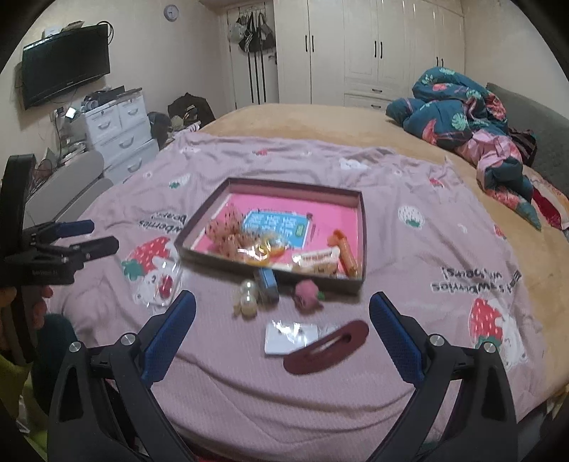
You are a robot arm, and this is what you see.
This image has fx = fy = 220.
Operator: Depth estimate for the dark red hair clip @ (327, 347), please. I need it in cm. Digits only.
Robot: 23
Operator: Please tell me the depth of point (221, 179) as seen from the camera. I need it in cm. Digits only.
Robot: 54
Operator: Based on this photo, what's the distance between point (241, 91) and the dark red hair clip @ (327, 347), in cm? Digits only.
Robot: 358
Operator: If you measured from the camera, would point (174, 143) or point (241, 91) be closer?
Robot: point (174, 143)
